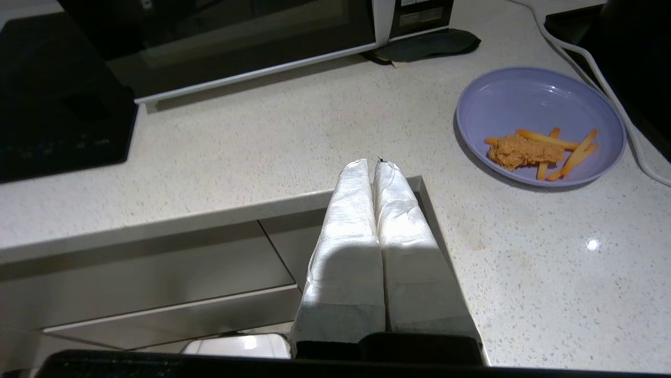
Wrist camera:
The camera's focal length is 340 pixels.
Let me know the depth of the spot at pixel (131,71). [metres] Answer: About 0.459 m from the camera.
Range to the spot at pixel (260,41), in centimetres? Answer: Estimated at 46.9 cm.
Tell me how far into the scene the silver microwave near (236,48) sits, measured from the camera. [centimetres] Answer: Around 46.8 cm.
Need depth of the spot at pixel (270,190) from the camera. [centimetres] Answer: Estimated at 42.6 cm.
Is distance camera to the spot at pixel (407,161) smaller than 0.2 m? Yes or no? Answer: No
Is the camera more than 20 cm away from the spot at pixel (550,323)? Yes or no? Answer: Yes
